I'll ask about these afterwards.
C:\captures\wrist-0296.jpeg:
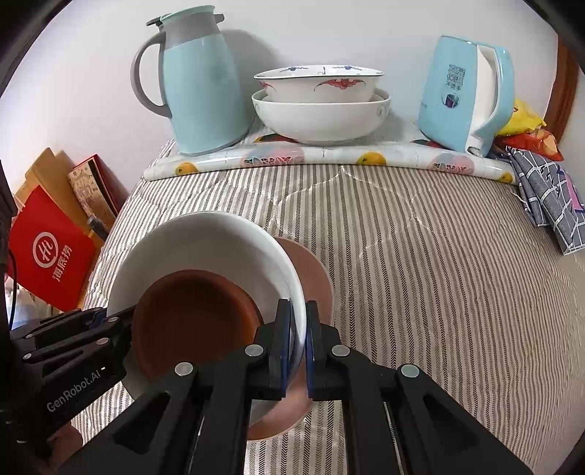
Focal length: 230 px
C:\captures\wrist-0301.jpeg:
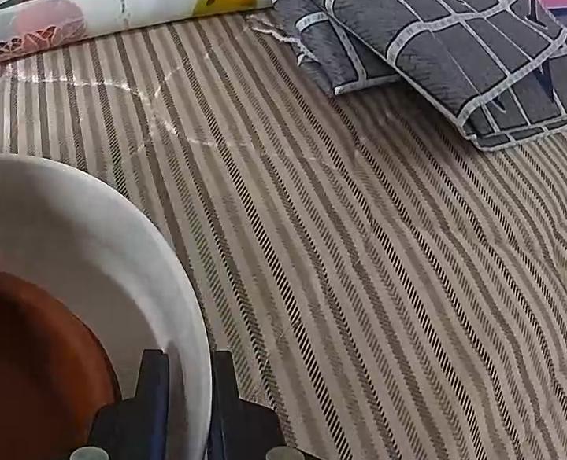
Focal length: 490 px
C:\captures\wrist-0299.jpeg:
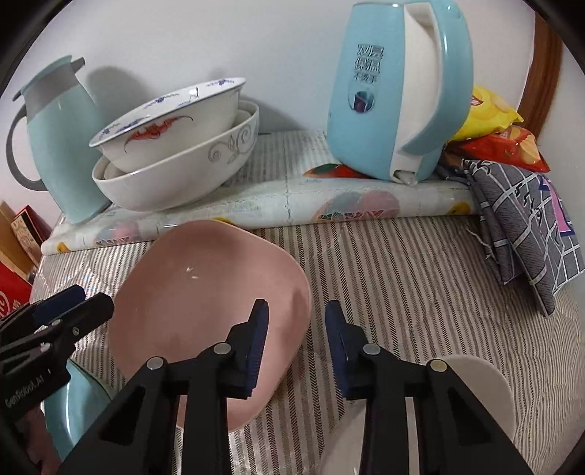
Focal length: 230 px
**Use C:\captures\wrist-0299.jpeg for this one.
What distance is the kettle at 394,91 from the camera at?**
Roughly 0.148 m from the viewpoint.

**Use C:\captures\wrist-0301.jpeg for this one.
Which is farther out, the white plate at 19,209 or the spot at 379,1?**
the spot at 379,1

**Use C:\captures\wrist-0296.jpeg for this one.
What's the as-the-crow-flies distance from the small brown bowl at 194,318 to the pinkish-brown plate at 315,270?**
About 0.080 m.

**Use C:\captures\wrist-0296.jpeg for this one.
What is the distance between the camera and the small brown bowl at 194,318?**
Maybe 0.114 m.

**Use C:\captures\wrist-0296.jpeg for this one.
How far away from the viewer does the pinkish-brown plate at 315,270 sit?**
That's 0.144 m.

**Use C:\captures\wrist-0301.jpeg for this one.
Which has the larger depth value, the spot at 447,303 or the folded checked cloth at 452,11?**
The folded checked cloth at 452,11, I'd say.

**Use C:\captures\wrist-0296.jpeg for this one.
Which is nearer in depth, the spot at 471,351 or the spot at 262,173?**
That's the spot at 471,351.

